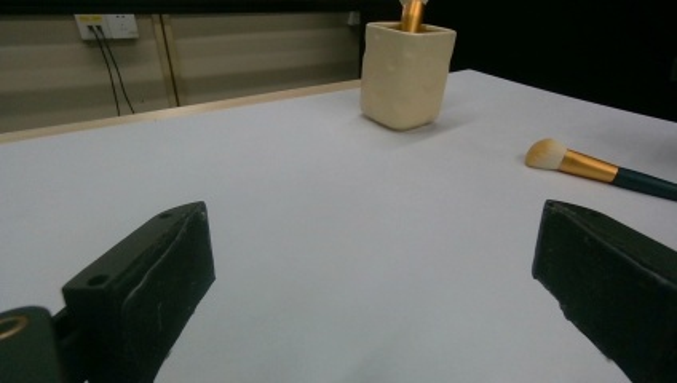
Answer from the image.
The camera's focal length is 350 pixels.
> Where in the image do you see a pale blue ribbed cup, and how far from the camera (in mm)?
I don't see the pale blue ribbed cup anywhere in the frame.
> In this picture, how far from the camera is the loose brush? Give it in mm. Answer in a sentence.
From where the picture was taken, the loose brush is about 329 mm away.
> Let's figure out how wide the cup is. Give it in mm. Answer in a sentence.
Width-wise, the cup comes in at 94 mm.
